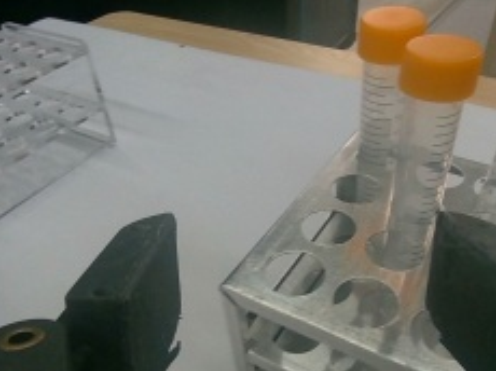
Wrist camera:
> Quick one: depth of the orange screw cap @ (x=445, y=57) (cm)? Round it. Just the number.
12
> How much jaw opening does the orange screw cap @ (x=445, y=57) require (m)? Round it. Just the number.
0.02
